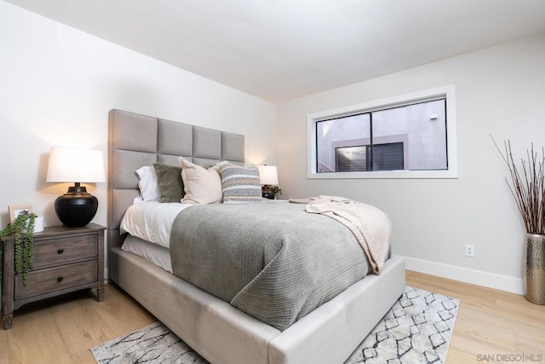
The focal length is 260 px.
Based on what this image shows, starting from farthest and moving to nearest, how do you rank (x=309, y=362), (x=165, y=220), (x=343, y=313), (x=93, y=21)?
(x=93, y=21), (x=165, y=220), (x=343, y=313), (x=309, y=362)

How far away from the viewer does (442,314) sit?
1.92 m

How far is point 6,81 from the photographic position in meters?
2.01

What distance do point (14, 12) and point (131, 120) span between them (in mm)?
1089

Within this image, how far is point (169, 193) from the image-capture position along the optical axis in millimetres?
2443

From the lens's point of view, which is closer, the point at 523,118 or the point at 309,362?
the point at 309,362

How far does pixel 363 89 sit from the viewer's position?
134 inches

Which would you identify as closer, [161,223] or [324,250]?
[324,250]

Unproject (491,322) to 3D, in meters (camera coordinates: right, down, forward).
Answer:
(1.52, 0.97, 1.82)

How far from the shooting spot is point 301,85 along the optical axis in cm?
359

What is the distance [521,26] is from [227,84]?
304 cm

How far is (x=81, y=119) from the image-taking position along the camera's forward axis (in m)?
2.37

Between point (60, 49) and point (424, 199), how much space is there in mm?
3807

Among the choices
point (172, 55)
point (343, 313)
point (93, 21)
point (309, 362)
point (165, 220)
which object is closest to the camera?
point (309, 362)

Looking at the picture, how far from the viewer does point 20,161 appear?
206 centimetres

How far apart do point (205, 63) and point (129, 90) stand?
2.82 feet

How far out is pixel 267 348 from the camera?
3.29 ft

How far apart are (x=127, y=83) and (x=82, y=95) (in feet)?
1.44

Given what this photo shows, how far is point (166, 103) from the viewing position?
2.97 metres

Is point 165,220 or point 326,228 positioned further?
point 165,220

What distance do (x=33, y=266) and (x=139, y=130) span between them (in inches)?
55.2

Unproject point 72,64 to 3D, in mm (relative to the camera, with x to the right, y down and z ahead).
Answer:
(-1762, -1037, 2316)

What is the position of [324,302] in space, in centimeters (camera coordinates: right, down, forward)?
(26, 59, 128)
